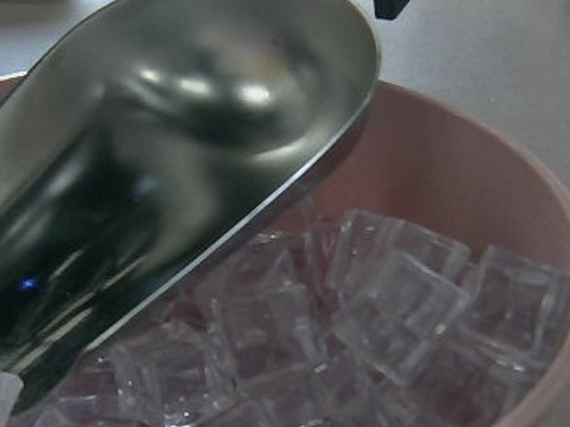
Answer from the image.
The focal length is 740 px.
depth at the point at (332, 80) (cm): 21
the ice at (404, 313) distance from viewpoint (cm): 18
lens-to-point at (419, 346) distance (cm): 17
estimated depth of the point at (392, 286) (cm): 18
